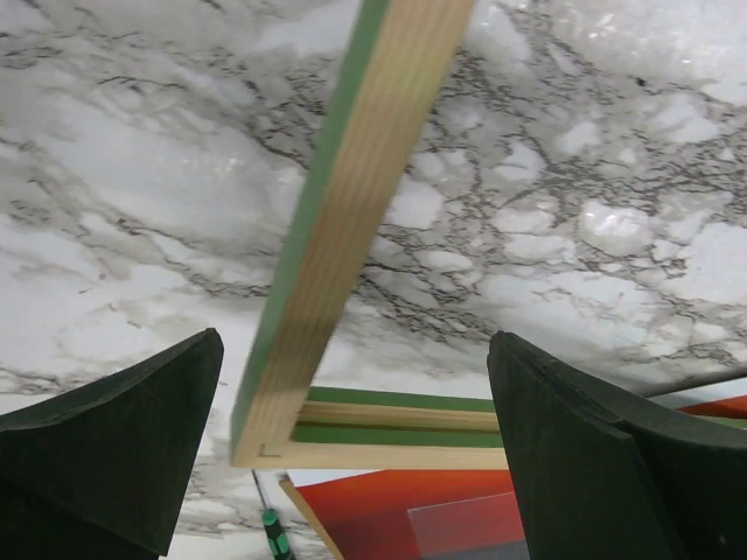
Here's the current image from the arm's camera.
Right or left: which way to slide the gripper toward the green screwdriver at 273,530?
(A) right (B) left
B

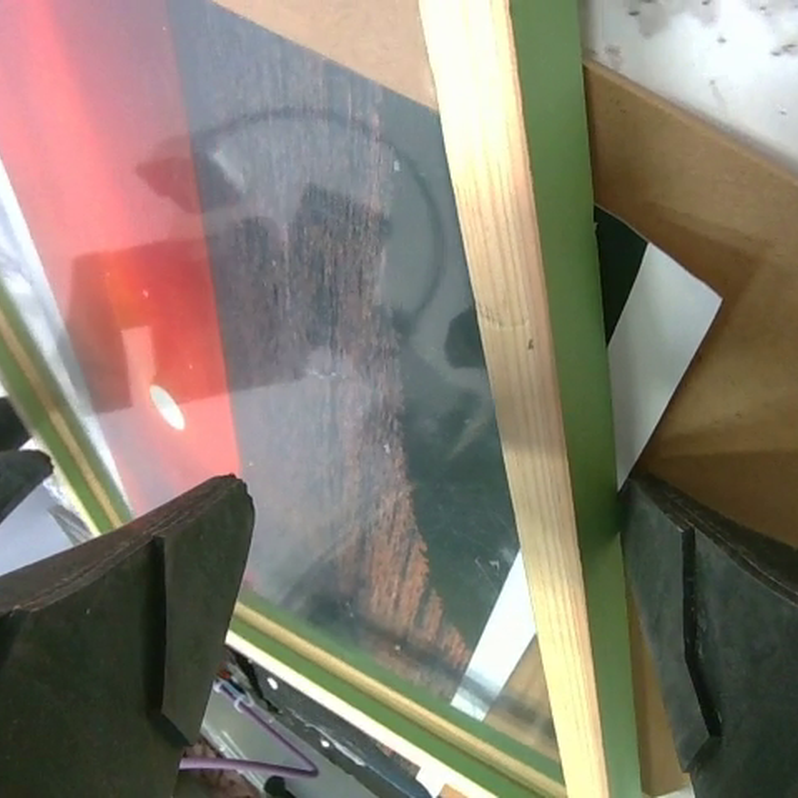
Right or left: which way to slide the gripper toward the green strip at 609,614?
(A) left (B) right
B

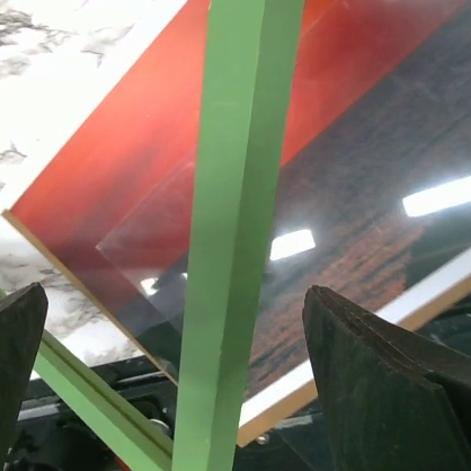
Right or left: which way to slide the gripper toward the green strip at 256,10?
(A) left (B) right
B

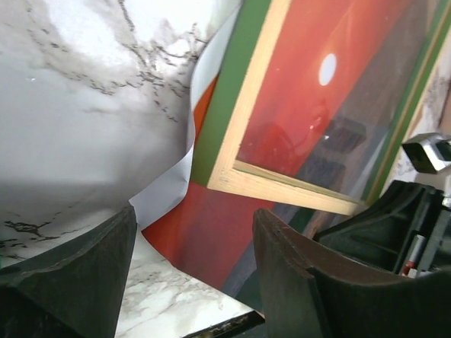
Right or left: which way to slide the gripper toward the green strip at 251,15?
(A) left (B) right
B

